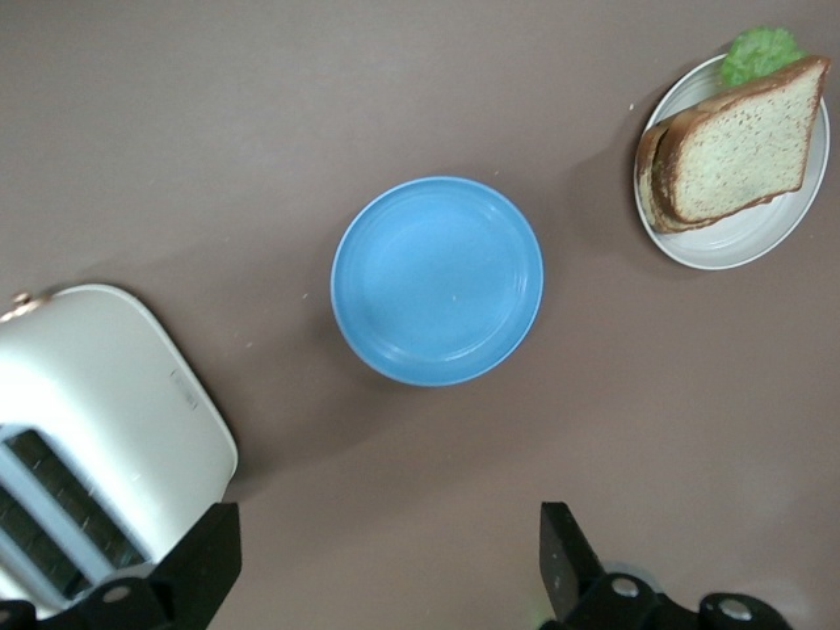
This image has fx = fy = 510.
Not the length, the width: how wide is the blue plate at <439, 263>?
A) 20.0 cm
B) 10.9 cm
A
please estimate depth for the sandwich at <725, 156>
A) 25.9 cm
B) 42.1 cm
B
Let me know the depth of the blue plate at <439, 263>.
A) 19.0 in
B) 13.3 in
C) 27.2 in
A
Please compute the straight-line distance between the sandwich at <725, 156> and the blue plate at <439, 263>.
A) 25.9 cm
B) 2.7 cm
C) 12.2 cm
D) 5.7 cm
A
